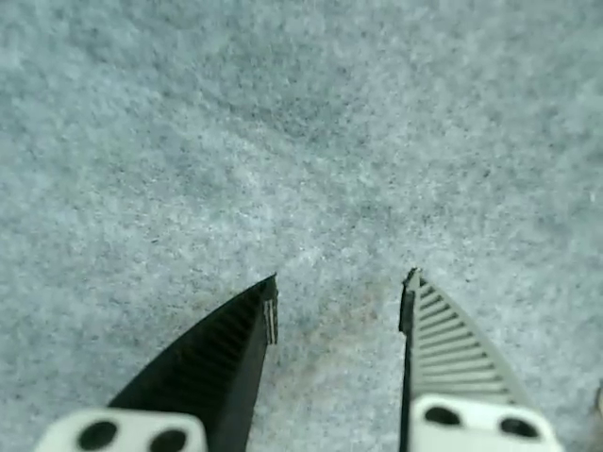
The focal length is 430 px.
What's the depth of pixel (25, 86) in this frame?
12 cm
how far is pixel (214, 333) from pixel (287, 318) in real life
5 cm
Pixel (259, 172) is how far from the camera?
13 cm
What's the distance to pixel (214, 333) from the camera position?
10 cm
Depth of pixel (321, 82) from the viewer?
12 cm
Compare the depth of pixel (287, 318) and pixel (418, 75). Which is farther?
pixel (287, 318)
